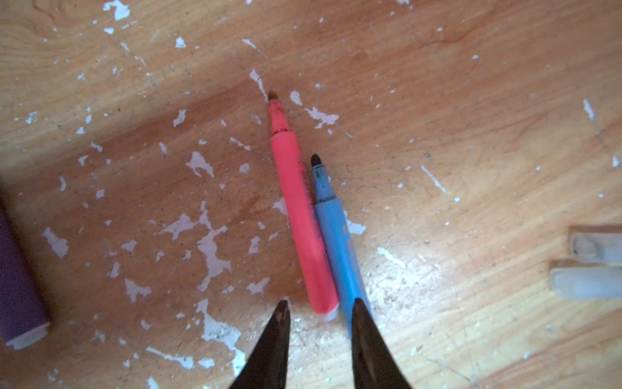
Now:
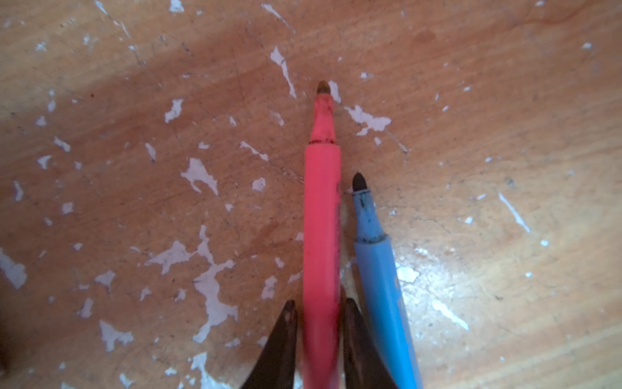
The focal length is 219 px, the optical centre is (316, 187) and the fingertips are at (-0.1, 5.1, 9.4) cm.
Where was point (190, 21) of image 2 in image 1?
[191, 53]
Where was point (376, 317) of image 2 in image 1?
[331, 257]
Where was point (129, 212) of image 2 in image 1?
[147, 194]
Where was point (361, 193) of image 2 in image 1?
[316, 167]
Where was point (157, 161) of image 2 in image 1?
[168, 155]
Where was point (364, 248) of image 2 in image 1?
[320, 206]
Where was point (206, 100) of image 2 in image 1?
[203, 109]
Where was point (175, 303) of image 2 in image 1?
[183, 261]
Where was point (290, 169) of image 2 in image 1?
[267, 155]
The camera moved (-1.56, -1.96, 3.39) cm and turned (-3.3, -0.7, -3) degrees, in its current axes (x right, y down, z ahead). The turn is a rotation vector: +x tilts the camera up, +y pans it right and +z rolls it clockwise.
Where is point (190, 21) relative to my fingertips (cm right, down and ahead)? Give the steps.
Same point in image 1: (191, 53)
Lens distortion: small
Corrected for the turn = (191, 53) rotated by (3.3, 0.7, 3) degrees = (197, 29)
Parallax in y = 29 - 21 = 8 px, too small to triangulate
Depth by eye ~ 9.9 cm
Right of the camera ~ -5.7 cm
Down from the camera ~ -7.0 cm
From the fingertips = (right, down, depth) - fingertips = (-5.7, -7.0, 9.9) - (-0.1, 5.1, 9.4) = (-5.6, -12.1, 0.5) cm
Between the fingers? no
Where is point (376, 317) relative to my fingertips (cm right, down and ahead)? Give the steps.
Same point in image 1: (331, 257)
Lens distortion: small
Corrected for the turn = (331, 257) rotated by (3.3, 0.7, 3) degrees = (330, 244)
Parallax in y = 244 - 317 = -73 px
Pixels from centre = 244 - 187 = 57 px
Depth = (focal length * move down - pixels from centre * move ahead) / parallax = (219 * (-1.96) - 57 * 3.39) / (-73) = (-429.24 - 193.23) / (-73) = -622.47 / (-73) = 8.5 cm
Right of the camera ~ 2.3 cm
Down from the camera ~ 4.8 cm
From the fingertips = (right, down, depth) - fingertips = (2.3, 4.8, 8.5) - (-0.1, 5.1, 9.4) = (2.4, -0.3, -0.9) cm
Between the fingers? maybe
